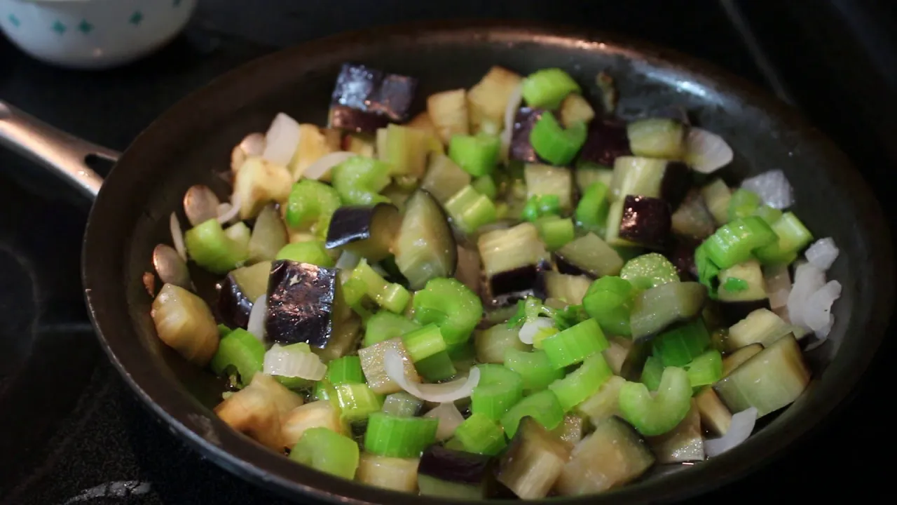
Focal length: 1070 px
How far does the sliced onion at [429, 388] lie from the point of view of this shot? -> Around 36 centimeters
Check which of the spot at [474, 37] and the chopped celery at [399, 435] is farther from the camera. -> The spot at [474, 37]
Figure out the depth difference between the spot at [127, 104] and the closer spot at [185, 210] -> Around 9 centimeters
